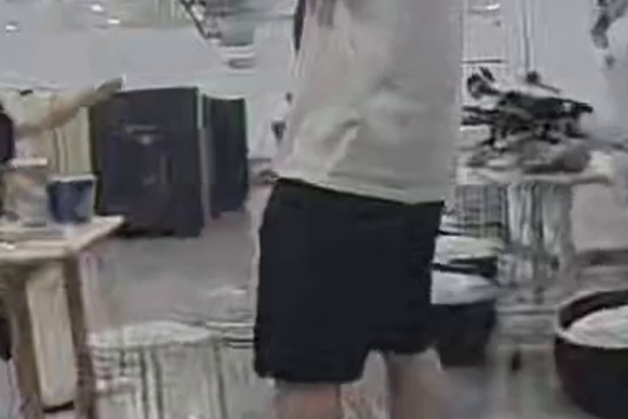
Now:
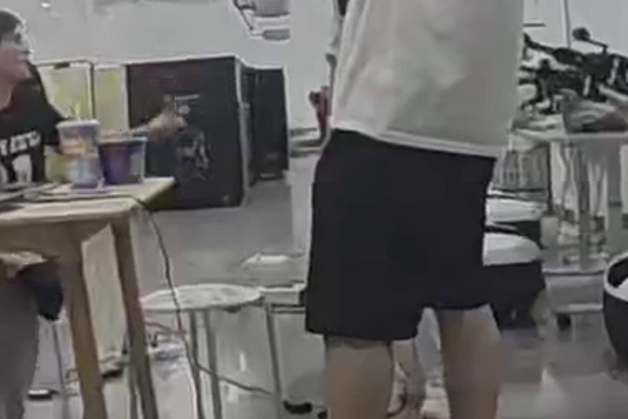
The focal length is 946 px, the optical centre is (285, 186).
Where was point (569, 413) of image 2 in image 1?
out of view
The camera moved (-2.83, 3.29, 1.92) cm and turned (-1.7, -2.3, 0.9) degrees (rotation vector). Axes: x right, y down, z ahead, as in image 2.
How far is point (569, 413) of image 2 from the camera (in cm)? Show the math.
In image 1: out of view, so can't triangulate
Depth ≈ 252.7 cm
